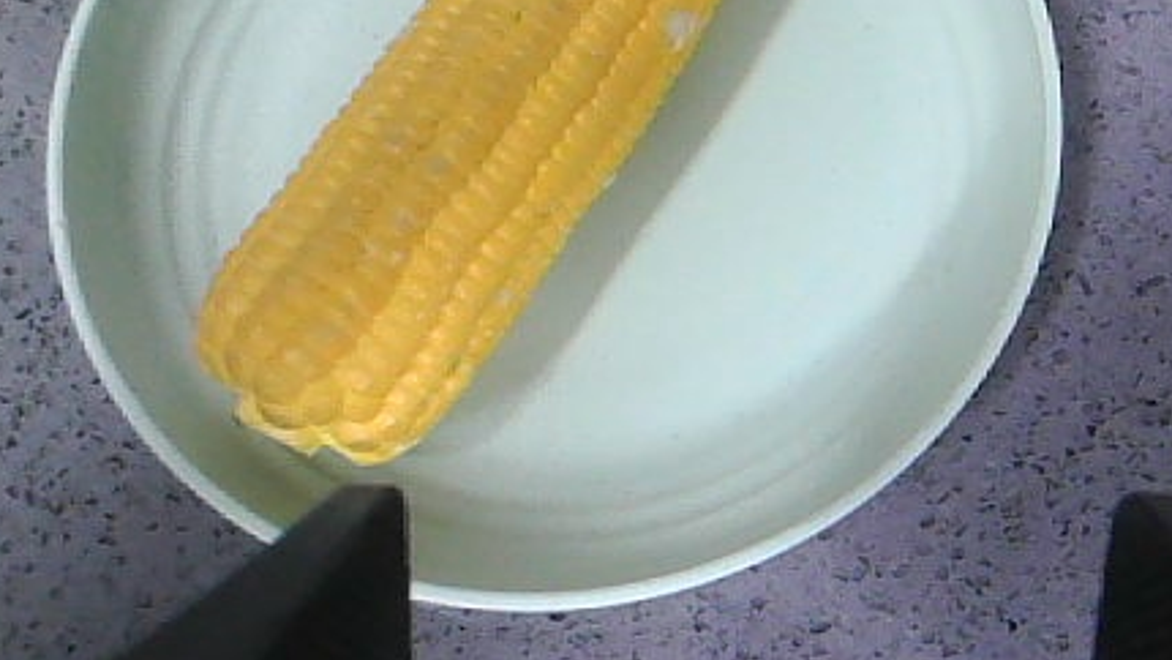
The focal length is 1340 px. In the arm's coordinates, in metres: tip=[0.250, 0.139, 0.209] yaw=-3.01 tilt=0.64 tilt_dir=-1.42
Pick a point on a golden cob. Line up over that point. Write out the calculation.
Golden cob: pixel (358, 309)
Spot straight below the gripper: (759, 605)
Offset right in the picture ≈ -0.068 m
Offset up in the picture ≈ 0.046 m
Picture right, in the arm's axes = (cos(yaw), sin(yaw)) = (cos(-3.01), sin(-3.01)) = (-0.991, -0.131)
Picture up, in the arm's axes = (-sin(yaw), cos(yaw)) = (0.131, -0.991)
Move = offset right × picture right + offset up × picture up = -0.068 × (-0.991, -0.131) + 0.046 × (0.131, -0.991) = (0.073, -0.037) m
Target = tip + move = (0.250, 0.139) + (0.073, -0.037) = (0.323, 0.102) m
Distance to move = √(0.073² + (-0.037)²) = 0.082 m
Lined up to begin with (within 0.02 m)? 0.082 ≥ 0.02, so no
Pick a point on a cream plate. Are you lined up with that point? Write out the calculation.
Cream plate: pixel (786, 295)
Spot straight below the gripper: (759, 605)
Offset right in the picture ≈ 0.005 m
Offset up in the picture ≈ 0.060 m
Picture right, in the arm's axes = (cos(yaw), sin(yaw)) = (cos(-3.01), sin(-3.01)) = (-0.991, -0.131)
Picture up, in the arm's axes = (-sin(yaw), cos(yaw)) = (0.131, -0.991)
Move = offset right × picture right + offset up × picture up = 0.005 × (-0.991, -0.131) + 0.060 × (0.131, -0.991) = (0.003, -0.060) m
Target = tip + move = (0.250, 0.139) + (0.003, -0.060) = (0.253, 0.079) m
Distance to move = √(0.003² + (-0.060)²) = 0.060 m
Lined up (within 0.02 m)? 0.060 ≥ 0.02, so no
